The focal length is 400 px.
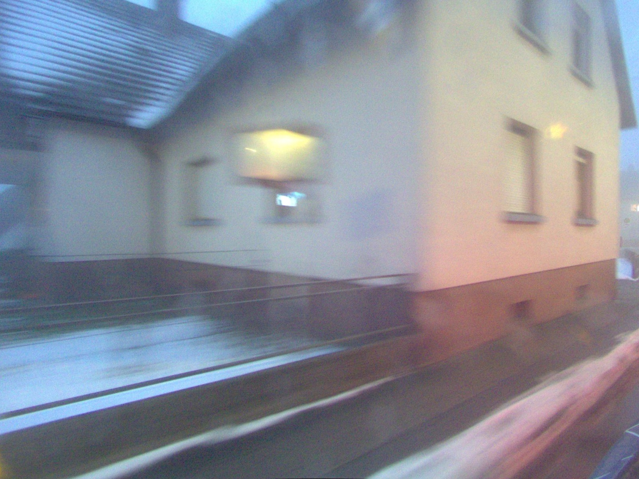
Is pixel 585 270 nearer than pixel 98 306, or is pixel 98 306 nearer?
pixel 585 270

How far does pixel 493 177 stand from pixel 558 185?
2.31m

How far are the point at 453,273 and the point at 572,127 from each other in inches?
180

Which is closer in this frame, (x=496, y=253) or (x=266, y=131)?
(x=266, y=131)

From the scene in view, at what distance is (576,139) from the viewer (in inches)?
287

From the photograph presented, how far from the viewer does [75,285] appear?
9561 millimetres

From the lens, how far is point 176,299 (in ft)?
30.6

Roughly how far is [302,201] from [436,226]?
2.47m

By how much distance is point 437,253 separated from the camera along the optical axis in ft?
14.6

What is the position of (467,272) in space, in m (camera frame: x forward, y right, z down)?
(4.83, 1.79, 0.39)

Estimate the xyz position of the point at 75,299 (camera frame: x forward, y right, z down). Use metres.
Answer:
(9.51, -5.85, 1.39)

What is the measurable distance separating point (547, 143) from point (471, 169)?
249 centimetres

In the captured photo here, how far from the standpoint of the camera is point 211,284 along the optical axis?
847 centimetres

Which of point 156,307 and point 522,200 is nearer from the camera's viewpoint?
point 522,200

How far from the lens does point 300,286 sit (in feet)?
20.0

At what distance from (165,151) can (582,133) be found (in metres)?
7.86

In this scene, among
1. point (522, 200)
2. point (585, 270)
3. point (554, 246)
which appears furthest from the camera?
point (585, 270)

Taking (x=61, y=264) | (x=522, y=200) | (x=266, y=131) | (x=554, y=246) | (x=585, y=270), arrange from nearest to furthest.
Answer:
(x=266, y=131)
(x=522, y=200)
(x=554, y=246)
(x=585, y=270)
(x=61, y=264)

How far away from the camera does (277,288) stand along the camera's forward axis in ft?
21.5

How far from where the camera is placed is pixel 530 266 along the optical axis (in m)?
6.03

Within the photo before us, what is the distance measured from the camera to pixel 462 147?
476 centimetres

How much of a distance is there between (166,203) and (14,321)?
13.4 ft

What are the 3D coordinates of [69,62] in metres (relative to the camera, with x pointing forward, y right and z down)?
(1.39, -0.88, -0.60)
